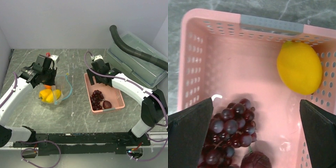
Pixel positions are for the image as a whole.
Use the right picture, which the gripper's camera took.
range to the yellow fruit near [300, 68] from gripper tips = 101 mm.
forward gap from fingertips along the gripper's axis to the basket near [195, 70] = 69 mm.
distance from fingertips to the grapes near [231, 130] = 89 mm.
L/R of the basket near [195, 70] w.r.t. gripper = Left.
